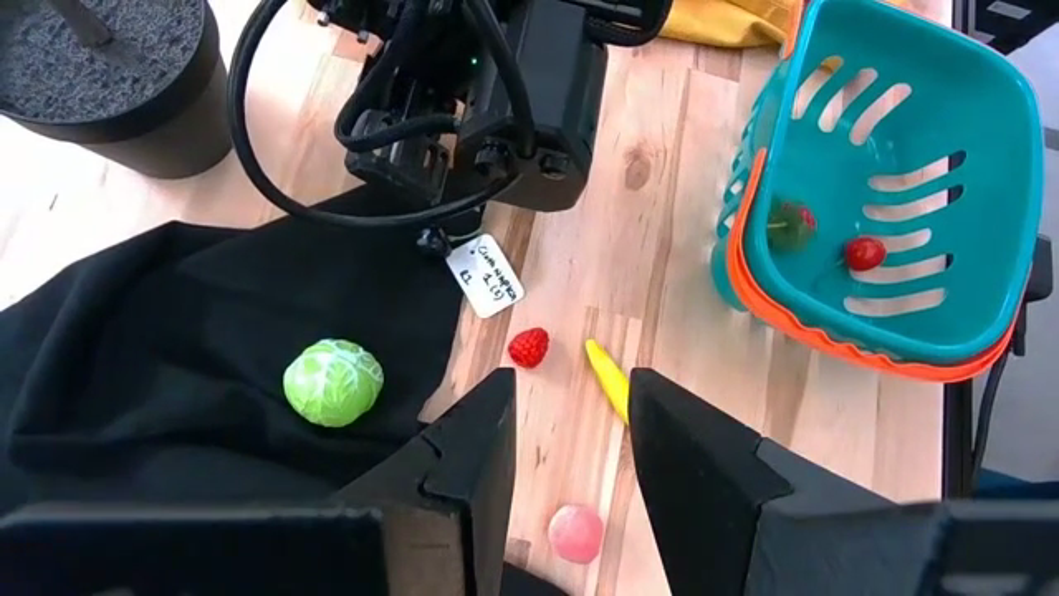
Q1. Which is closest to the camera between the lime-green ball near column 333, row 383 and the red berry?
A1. the lime-green ball

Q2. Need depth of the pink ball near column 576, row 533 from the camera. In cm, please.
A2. 31.5 cm

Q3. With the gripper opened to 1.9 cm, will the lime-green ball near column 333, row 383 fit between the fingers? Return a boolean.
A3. false

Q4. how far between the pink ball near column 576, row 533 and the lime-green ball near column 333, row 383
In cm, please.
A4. 16.5 cm

